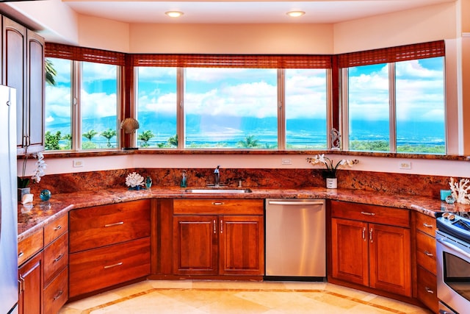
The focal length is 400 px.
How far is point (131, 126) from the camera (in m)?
4.344
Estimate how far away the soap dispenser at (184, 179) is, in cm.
440.2
